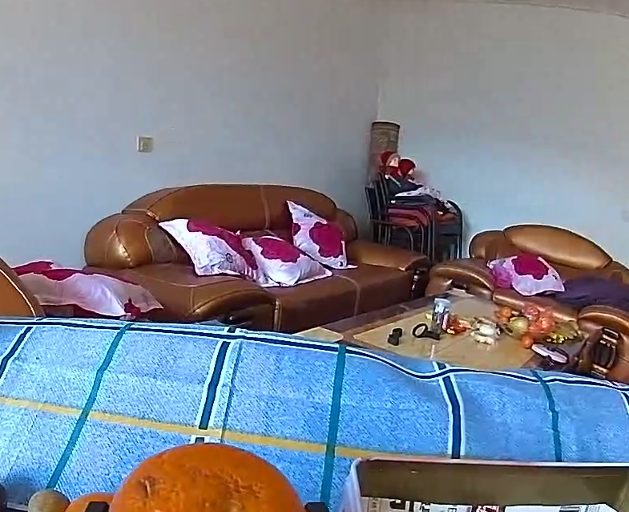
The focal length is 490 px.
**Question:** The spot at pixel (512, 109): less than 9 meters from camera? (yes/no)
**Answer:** yes

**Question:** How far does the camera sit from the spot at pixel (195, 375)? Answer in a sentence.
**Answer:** The range from the camera to the spot at pixel (195, 375) is 0.305 meters.

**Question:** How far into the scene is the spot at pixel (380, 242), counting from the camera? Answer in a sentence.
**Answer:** From the viewpoint of this photo, the spot at pixel (380, 242) is 3.936 meters away.

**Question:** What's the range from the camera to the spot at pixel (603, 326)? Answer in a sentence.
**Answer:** From the lens, the spot at pixel (603, 326) is about 2.689 meters away.

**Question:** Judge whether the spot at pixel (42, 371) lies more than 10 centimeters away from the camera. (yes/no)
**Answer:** yes

